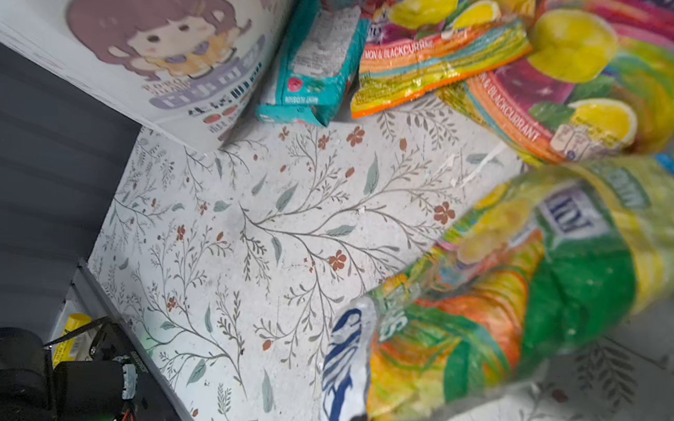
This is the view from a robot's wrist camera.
Input: camera-to-pixel (x=273, y=253) minus camera-to-pixel (x=271, y=27)?
Output: My estimate is 4.8 cm.
Input: I'd like to know the distance between pixel (x=340, y=253) and the bag at (x=162, y=41).
Output: Roughly 16.0 cm.
Input: Camera distance of the bag at (x=162, y=41)?
Output: 19.6 cm from the camera.
Input: Which is at less depth: pixel (x=204, y=314) or pixel (x=340, y=253)?
Output: Closer: pixel (x=340, y=253)
Input: Is it pixel (x=433, y=182) or pixel (x=627, y=147) that's farther from the camera?
Output: Pixel (x=433, y=182) is farther.
Input: What's the distance to pixel (x=346, y=124) from the camera position?
Output: It's roughly 30.0 cm from the lens.
